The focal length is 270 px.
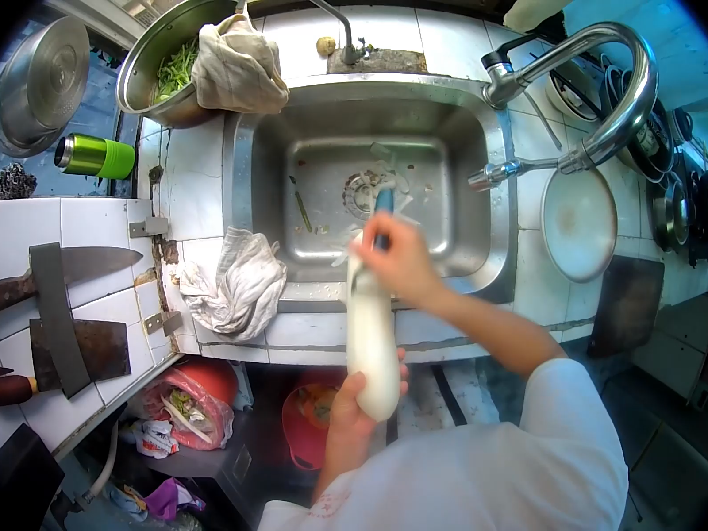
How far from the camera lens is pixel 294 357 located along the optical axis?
18.31 inches

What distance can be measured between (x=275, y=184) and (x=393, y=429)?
57.7 centimetres

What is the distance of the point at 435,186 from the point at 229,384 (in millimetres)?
720

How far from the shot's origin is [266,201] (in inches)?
22.71

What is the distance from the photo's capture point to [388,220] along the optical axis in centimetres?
30.7

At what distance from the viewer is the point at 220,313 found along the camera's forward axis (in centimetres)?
38.4

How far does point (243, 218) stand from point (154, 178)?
22.7cm

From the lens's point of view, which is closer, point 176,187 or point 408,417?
point 176,187

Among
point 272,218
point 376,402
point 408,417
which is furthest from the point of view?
point 272,218

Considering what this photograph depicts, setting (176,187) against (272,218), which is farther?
(272,218)

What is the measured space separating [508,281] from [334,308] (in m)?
0.31

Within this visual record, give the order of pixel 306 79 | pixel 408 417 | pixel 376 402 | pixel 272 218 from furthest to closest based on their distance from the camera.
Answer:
pixel 272 218, pixel 408 417, pixel 306 79, pixel 376 402

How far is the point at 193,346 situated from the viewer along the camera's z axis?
1.523ft

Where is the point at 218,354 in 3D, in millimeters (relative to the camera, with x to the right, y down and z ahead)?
(-264, 170, 464)

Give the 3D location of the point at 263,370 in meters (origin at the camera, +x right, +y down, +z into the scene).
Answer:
(-0.313, 0.357, 0.851)

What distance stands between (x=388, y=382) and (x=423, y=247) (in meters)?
0.17

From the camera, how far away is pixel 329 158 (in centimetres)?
61.0

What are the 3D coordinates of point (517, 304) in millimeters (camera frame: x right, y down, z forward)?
(306, 71, 440)

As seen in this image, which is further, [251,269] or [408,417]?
[408,417]

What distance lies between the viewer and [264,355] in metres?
0.47

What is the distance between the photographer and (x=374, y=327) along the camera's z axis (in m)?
0.34

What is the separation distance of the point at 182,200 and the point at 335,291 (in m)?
0.33

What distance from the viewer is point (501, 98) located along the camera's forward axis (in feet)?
1.15
